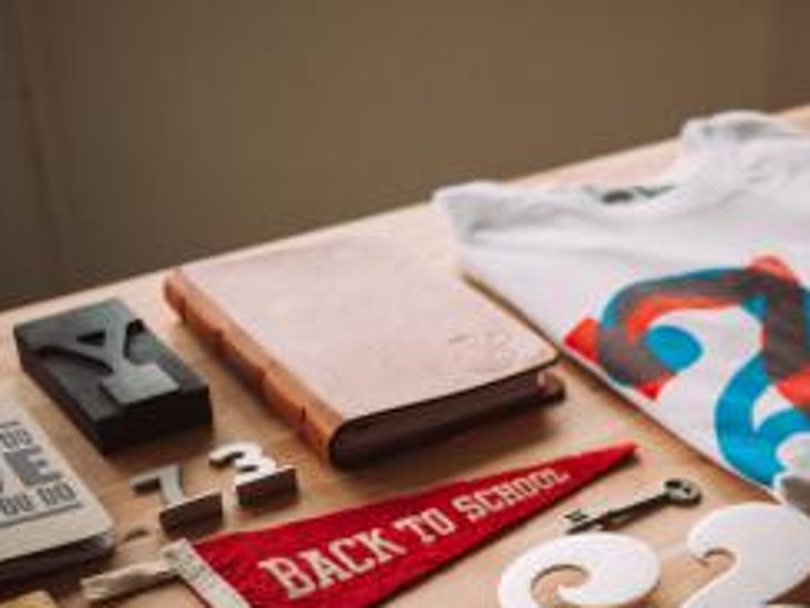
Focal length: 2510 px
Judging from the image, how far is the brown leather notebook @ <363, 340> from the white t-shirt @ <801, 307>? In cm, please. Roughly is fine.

About 23 centimetres

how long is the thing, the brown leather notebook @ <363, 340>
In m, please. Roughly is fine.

About 0.20 metres

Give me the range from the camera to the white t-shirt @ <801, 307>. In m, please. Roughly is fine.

About 1.28 metres

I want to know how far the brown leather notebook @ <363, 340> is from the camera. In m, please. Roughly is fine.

About 1.20 metres

